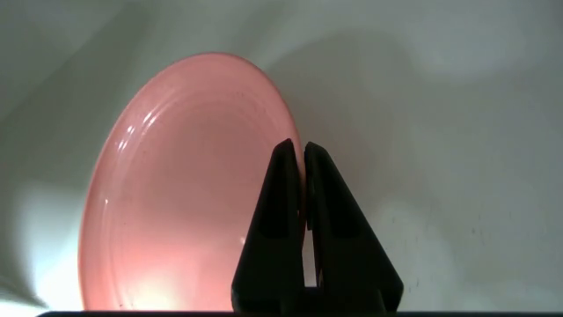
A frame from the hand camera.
Let me know the depth of the pink plate near <176, 176>.
Answer:
171 millimeters
From where the camera stands, is point <173, 234> or point <431, 265> closer?
Answer:
Point <431, 265>
What depth does the camera see point <270, 33> at?
Answer:
288 millimeters
From where the camera sits, does point <89, 61> lie nearer than point <196, 143>?
Answer:
No
does point <165, 221> sit closer to the lens than point <497, 226> does
Answer:
No
Checking: how far is point <196, 143> from the pink plate near <176, 176>?
Answer:
24 millimeters
